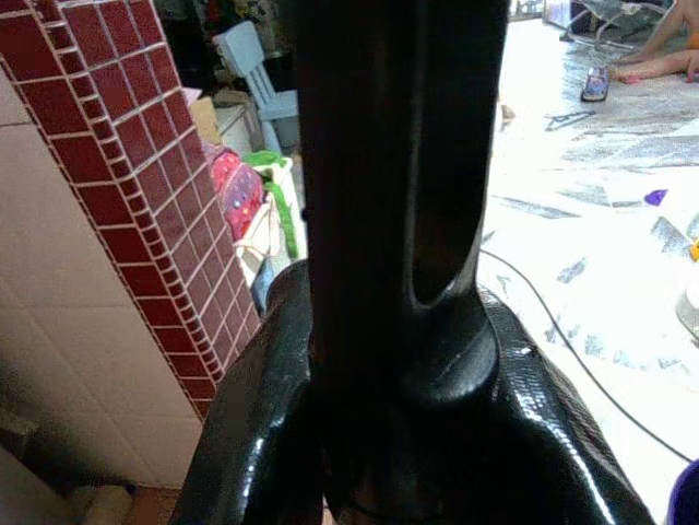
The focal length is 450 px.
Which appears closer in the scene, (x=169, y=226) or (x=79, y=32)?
(x=79, y=32)

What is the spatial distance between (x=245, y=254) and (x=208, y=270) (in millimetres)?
265

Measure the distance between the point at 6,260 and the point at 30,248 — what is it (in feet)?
0.18

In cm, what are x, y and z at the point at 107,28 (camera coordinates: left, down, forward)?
(24.9, -23.2, 44.9)

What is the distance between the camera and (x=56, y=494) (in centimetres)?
76.9

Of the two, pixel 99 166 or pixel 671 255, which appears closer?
pixel 99 166

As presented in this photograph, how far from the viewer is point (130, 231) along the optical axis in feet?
1.64

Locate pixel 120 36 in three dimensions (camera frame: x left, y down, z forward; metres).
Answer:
(0.246, -0.235, 0.468)

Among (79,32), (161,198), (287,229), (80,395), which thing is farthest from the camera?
(287,229)

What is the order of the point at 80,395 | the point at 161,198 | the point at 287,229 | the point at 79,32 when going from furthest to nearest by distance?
the point at 287,229 > the point at 80,395 > the point at 161,198 > the point at 79,32

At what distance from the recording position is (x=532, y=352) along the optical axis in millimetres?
69

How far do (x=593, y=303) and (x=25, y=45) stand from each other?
1220 mm

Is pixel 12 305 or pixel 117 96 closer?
pixel 117 96

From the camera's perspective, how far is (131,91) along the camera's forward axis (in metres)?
0.48

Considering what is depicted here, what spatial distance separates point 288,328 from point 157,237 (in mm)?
496

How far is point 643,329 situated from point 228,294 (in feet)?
3.17

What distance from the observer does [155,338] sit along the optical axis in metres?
0.61

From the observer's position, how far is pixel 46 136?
44.5 cm

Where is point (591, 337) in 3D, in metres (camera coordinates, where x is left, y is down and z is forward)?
(-0.570, 0.188, 1.057)

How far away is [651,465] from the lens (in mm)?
813

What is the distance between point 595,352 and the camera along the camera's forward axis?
40.19 inches

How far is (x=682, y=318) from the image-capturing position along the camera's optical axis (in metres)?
1.06

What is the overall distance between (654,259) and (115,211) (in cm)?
135.3
